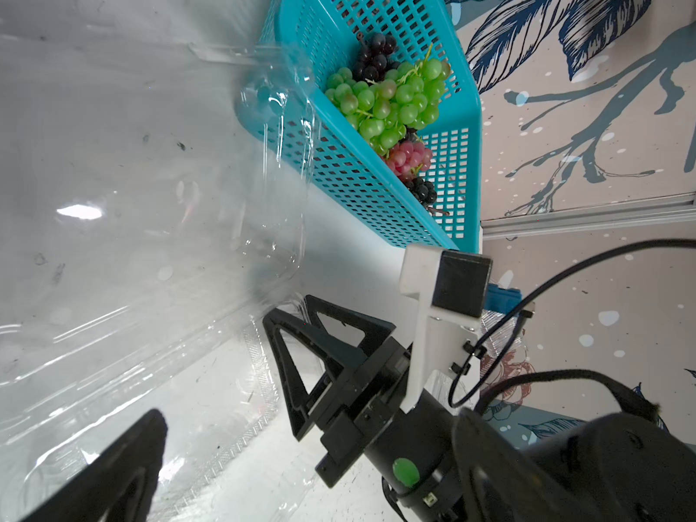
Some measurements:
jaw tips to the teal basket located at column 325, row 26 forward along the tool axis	356 millimeters
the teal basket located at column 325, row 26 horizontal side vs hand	right
